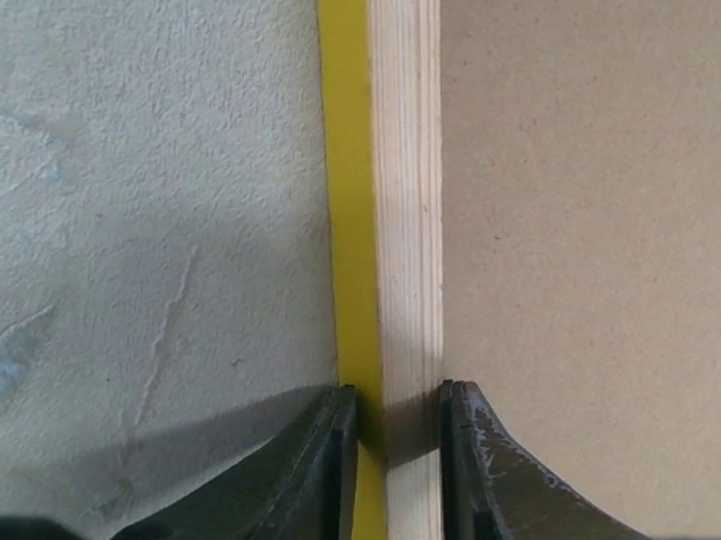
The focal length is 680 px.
> Between the surface at (691, 98) and the surface at (425, 510), how far is it (millimetres)? Just the number.
129
> Is distance camera to the surface at (425, 510) smaller than 86 mm?
No.
> Depth reading at the surface at (46, 466) (millimetres)? Just the number.
130
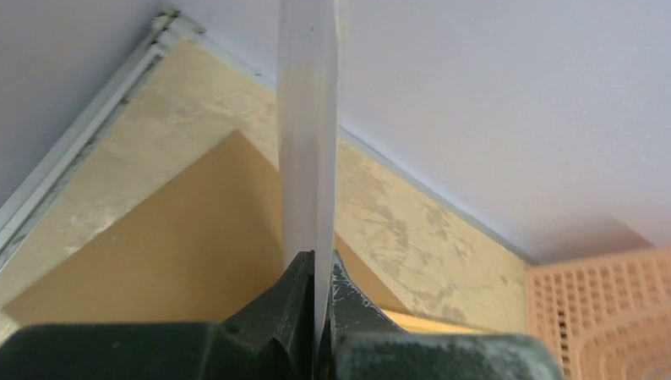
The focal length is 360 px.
> Between the surface at (670, 244) and the surface at (613, 331), how far is it (millimetres)? Just the number.
191
> Is distance camera to the surface at (670, 244) smaller than 400 mm?
No.
> Depth reading at the surface at (274, 131) (millimetres)? Just the number.
525
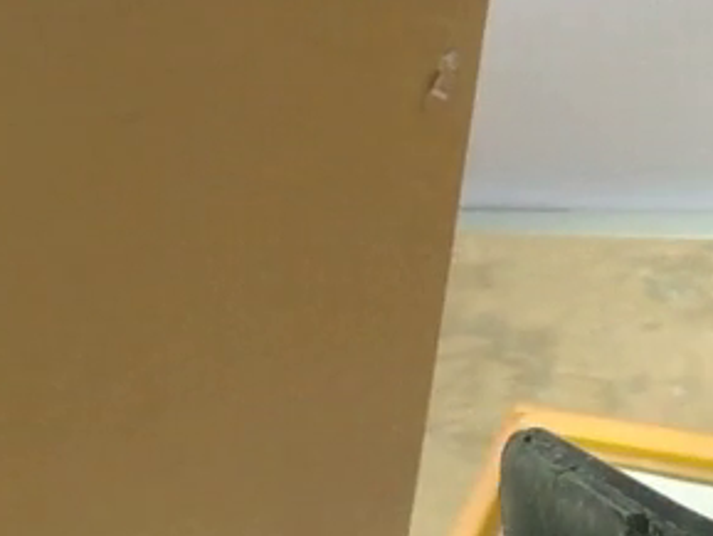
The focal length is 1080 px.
> Between the surface at (20, 319) and the surface at (615, 240), how far is it (millimetres)? Just the number.
466
> Is distance camera to the surface at (48, 344) smaller than 200 mm?
No.
> Depth reading at the surface at (20, 319) (millimetres)? Just the number.
318
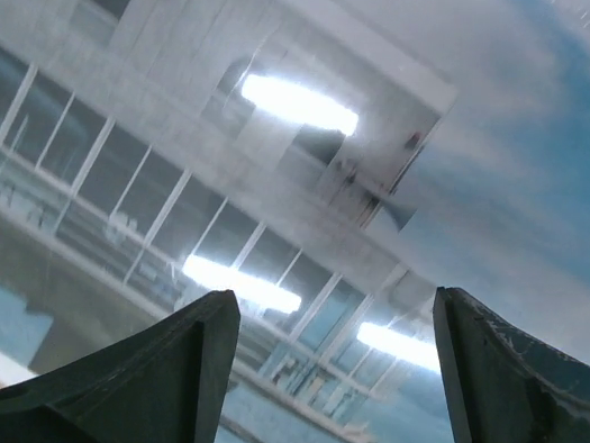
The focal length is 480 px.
> Between the surface at (69, 39) and the surface at (459, 210), how far is it (millimetres)? Just the number.
163
> Is distance camera to the surface at (151, 44) smaller than 80 mm?
No.
> Depth reading at the surface at (161, 285) (millimetres)? Just the number.
214
